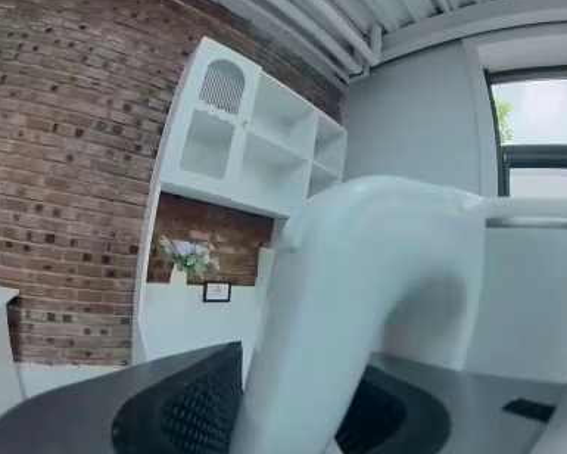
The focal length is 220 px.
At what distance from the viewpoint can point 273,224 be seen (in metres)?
1.448

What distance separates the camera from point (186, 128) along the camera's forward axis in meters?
0.757

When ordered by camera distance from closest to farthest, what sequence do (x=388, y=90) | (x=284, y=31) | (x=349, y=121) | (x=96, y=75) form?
(x=96, y=75)
(x=284, y=31)
(x=388, y=90)
(x=349, y=121)

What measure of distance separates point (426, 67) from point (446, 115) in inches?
19.08

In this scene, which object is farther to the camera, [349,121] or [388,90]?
[349,121]

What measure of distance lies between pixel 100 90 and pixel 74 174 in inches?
16.56

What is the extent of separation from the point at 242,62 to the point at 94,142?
76.6cm

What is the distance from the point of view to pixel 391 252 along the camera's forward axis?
6.1 cm

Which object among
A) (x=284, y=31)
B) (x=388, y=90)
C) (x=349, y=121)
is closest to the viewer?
(x=284, y=31)

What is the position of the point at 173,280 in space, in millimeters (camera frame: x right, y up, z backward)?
(-465, -227, -863)

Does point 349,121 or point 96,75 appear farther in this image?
point 349,121

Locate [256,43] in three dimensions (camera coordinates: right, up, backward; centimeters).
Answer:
(-17.7, 127.3, -128.1)

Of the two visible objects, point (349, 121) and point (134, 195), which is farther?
point (349, 121)

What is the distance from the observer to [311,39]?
4.486 feet

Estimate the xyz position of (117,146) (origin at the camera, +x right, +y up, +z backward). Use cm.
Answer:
(-77.2, 37.9, -85.7)

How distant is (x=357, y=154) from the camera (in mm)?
1717

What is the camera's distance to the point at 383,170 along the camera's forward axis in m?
1.526

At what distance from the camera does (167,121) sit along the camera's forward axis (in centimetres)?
94.9

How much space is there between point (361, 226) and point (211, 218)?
119.8 centimetres

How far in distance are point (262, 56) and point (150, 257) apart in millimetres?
1461

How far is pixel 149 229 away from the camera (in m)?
0.718

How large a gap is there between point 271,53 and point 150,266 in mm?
1591

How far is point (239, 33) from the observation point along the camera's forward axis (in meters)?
1.193
